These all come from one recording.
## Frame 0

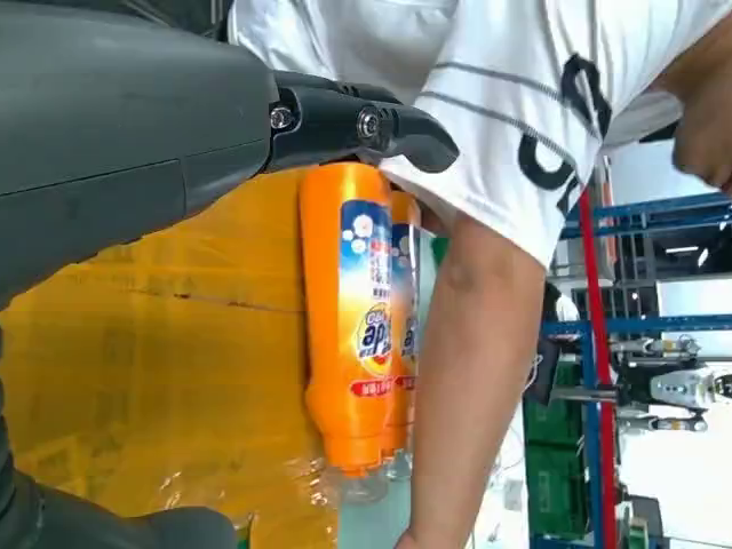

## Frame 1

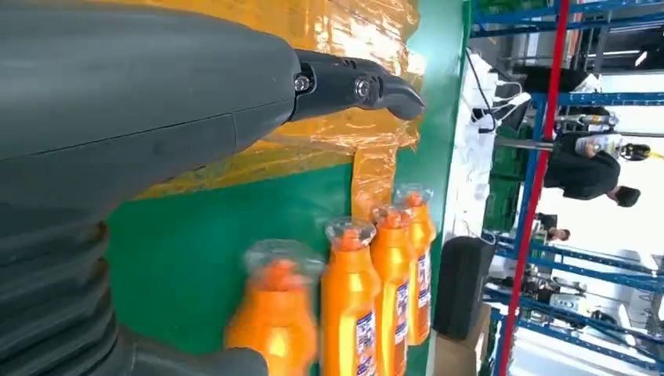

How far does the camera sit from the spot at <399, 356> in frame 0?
18.4 inches.
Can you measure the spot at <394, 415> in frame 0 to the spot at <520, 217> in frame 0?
8.6 inches.
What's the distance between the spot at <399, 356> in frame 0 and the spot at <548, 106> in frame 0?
9.8 inches.
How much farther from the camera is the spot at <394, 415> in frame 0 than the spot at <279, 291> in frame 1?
5.5 inches.
